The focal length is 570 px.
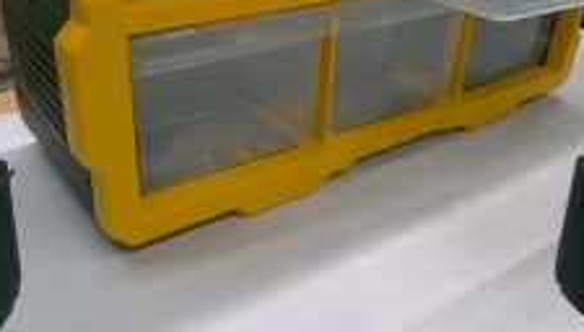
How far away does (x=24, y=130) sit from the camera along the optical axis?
37.2 centimetres

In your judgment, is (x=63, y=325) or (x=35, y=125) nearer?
(x=63, y=325)

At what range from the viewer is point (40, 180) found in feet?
1.048

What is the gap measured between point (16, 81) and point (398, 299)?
24.6 centimetres

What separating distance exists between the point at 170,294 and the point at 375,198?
13.5 centimetres

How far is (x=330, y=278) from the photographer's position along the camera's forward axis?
26.6 cm

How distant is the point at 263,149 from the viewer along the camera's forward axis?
30.9cm

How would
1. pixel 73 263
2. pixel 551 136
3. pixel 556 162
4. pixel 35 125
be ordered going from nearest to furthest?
pixel 73 263, pixel 35 125, pixel 556 162, pixel 551 136

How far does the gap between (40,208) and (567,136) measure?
35.1 centimetres

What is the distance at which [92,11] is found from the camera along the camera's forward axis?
0.201m

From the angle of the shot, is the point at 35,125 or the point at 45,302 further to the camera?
the point at 35,125

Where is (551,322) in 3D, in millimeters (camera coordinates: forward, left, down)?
(253, -108, 66)

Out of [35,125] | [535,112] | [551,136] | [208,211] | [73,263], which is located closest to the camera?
[73,263]

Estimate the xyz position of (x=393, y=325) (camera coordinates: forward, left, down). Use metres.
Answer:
(0.244, -0.041, 0.066)

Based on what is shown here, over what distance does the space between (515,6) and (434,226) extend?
0.124 metres

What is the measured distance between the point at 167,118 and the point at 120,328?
9.6 centimetres

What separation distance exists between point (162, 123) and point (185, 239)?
0.203 feet

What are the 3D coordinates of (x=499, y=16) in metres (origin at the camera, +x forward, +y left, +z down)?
(0.232, -0.081, -0.059)

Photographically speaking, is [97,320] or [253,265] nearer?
[97,320]

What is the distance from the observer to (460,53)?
0.385 meters

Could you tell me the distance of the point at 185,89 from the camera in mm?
261

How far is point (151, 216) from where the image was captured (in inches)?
10.30

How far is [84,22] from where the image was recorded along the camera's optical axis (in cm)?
20.5
